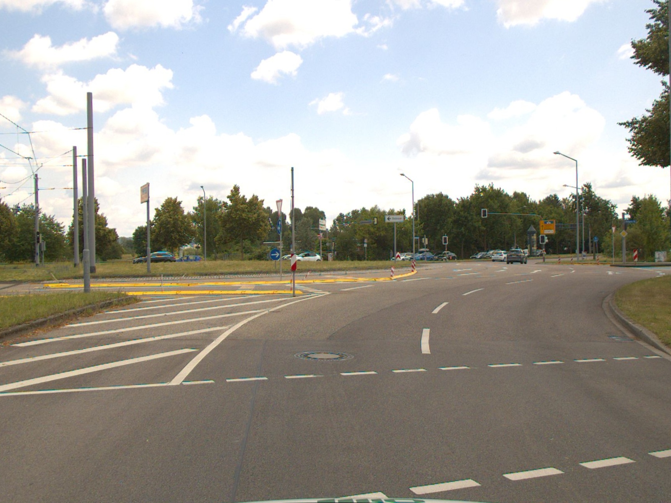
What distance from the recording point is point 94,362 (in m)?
8.76

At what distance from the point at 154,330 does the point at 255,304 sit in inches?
220

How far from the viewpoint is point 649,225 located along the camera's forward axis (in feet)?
221

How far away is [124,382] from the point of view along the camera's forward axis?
7.56 m

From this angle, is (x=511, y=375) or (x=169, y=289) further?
(x=169, y=289)

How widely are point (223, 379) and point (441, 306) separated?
10.3 meters

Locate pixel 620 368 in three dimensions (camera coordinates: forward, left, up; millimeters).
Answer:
(8992, -3773, -1478)

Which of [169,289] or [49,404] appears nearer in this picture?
[49,404]

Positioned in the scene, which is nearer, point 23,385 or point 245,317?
point 23,385

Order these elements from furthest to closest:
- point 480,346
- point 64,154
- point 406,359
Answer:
point 64,154 → point 480,346 → point 406,359

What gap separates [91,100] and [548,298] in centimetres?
2441

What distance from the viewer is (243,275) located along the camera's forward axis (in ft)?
102

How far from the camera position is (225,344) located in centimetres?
1052

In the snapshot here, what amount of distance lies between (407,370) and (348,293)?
1308 cm

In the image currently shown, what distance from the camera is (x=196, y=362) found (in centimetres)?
882

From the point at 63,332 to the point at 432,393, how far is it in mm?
7309

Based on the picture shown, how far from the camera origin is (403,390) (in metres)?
7.32

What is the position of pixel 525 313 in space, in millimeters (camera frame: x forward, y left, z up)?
(15820, -4443, -1378)

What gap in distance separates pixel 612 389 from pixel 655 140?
573 inches

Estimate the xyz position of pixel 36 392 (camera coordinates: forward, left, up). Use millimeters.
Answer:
(7041, 3106, -1396)

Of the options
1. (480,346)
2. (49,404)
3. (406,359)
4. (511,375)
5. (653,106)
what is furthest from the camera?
(653,106)

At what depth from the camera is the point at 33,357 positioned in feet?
29.6

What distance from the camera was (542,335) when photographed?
12.2 meters
